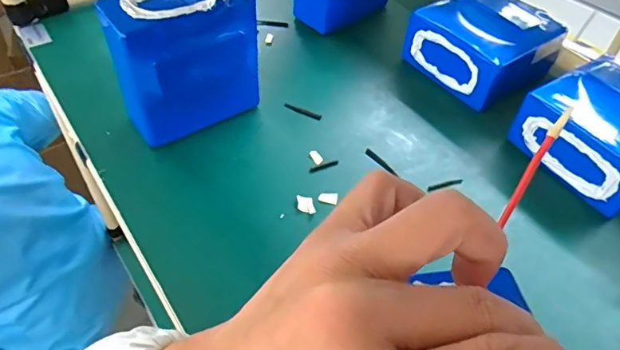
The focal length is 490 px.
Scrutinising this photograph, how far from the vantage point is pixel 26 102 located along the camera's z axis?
106.6 centimetres

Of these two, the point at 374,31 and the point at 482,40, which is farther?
the point at 374,31

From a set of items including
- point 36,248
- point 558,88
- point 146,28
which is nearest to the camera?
point 146,28

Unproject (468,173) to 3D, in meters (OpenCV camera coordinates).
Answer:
(0.176, -0.003, 0.541)

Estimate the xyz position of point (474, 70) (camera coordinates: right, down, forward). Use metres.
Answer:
(0.196, -0.124, 0.578)

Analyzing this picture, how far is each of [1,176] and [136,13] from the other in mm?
616

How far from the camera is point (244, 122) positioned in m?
0.592

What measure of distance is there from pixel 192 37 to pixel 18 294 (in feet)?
2.316

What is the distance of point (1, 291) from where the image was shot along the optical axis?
2.863 feet

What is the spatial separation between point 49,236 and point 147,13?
65.1 centimetres

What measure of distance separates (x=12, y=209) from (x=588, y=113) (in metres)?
0.934

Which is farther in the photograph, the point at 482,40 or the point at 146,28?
the point at 482,40

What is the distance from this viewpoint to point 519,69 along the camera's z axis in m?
0.589

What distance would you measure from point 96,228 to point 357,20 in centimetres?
71.8

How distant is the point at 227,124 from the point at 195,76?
9.2 cm

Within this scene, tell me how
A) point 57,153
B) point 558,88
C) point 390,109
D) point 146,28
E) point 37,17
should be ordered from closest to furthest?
point 146,28, point 558,88, point 390,109, point 37,17, point 57,153

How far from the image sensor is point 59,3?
70.8cm

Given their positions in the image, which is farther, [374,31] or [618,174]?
[374,31]

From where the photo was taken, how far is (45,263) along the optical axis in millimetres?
917

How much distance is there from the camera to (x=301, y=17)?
0.688 m

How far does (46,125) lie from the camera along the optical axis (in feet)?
3.574

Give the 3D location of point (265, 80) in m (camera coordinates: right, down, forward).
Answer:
(-0.057, -0.123, 0.627)

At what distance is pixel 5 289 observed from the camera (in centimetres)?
88.0
